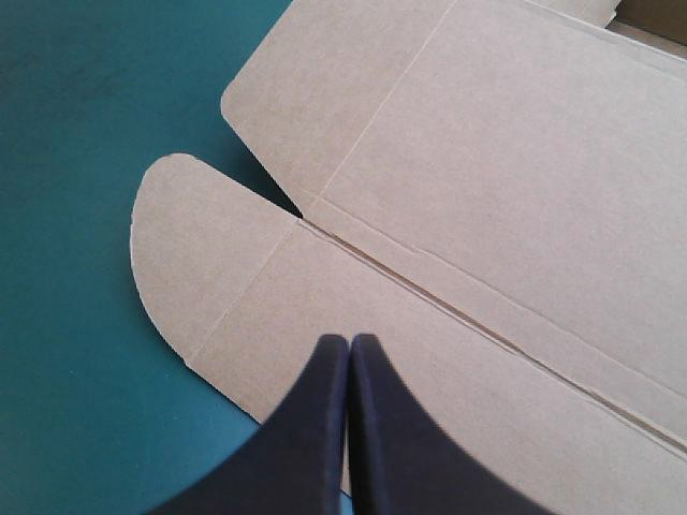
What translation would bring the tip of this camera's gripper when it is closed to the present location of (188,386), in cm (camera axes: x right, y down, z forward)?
(-7.8, 4.5, 14.4)

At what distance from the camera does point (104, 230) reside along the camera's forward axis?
32.4 cm

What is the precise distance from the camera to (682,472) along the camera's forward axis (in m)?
0.245

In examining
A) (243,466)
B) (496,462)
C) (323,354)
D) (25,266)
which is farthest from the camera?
(25,266)

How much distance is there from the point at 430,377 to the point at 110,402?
0.521 ft

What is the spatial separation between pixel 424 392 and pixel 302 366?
63 millimetres

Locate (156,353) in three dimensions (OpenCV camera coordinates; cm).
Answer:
(-9.7, 6.3, 27.7)

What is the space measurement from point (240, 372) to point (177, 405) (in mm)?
33

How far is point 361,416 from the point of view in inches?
3.40

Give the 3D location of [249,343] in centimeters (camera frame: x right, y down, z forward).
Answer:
(-4.9, 5.9, 28.0)

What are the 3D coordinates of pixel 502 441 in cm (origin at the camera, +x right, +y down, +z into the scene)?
(7.6, 9.9, 25.3)

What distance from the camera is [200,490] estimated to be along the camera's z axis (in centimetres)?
6.3

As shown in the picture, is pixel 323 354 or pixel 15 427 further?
pixel 15 427

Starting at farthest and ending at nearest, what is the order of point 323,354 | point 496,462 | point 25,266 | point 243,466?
point 25,266, point 496,462, point 323,354, point 243,466

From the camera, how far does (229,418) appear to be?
25.8 centimetres

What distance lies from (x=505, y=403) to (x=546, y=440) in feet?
0.078

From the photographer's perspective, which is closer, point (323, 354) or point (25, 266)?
point (323, 354)

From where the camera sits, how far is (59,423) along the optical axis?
0.837 feet

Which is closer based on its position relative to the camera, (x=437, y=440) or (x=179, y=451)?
(x=437, y=440)

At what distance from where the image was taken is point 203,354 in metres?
0.277

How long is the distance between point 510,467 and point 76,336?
0.227m

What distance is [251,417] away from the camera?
0.846 ft

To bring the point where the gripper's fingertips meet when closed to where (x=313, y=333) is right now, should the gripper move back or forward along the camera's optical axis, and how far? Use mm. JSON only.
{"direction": "forward", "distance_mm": 160}

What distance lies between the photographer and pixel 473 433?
0.254m

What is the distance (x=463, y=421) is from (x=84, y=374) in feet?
0.622

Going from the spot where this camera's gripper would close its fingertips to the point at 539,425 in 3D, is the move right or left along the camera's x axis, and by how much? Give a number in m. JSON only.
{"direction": "right", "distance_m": 0.093}

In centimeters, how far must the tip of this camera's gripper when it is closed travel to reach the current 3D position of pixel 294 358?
15.9
